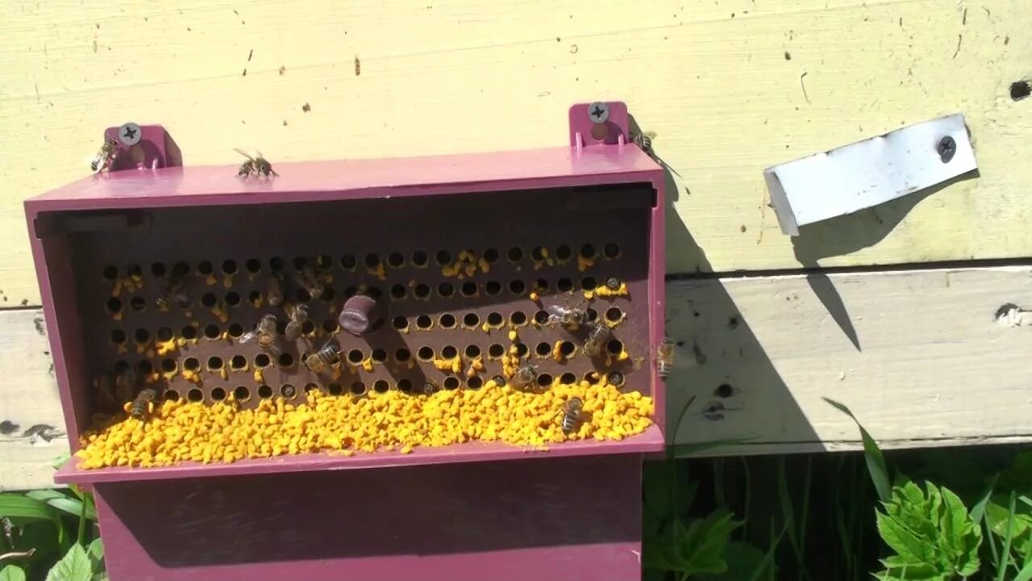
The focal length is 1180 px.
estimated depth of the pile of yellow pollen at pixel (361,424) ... 16 inches
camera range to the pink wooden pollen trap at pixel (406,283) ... 17 inches
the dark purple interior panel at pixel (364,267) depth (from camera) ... 17 inches
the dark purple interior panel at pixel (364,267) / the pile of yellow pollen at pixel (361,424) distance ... 2 inches
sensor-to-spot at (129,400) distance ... 17 inches
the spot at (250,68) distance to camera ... 18 inches
